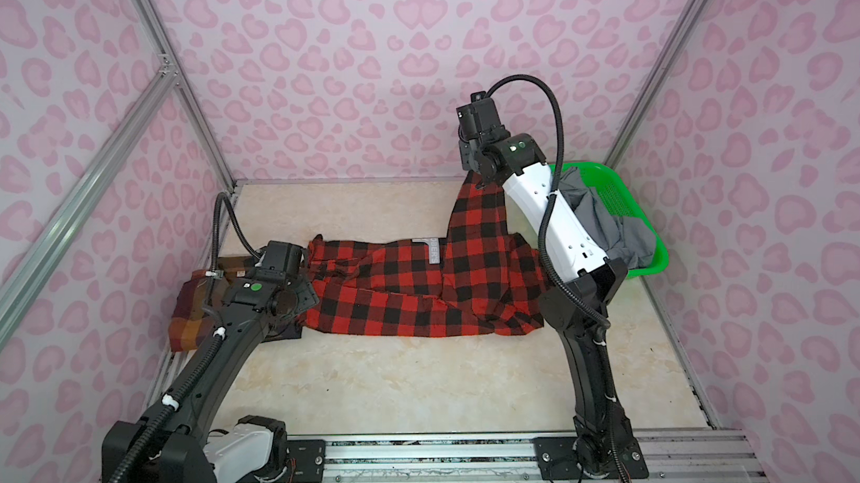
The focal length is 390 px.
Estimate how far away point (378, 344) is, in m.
0.903
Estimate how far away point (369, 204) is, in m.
1.174
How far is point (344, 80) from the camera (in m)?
1.009
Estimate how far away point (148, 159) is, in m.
0.893
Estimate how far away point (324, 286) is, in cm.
95.0
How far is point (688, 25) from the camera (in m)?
0.869
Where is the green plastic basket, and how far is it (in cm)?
(597, 176), 113.4 cm
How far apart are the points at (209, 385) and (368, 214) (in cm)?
74.4
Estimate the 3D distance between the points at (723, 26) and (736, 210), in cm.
38.7
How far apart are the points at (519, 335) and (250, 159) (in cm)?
90.8
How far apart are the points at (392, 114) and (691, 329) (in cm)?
90.4
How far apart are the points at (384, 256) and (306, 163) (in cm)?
41.4
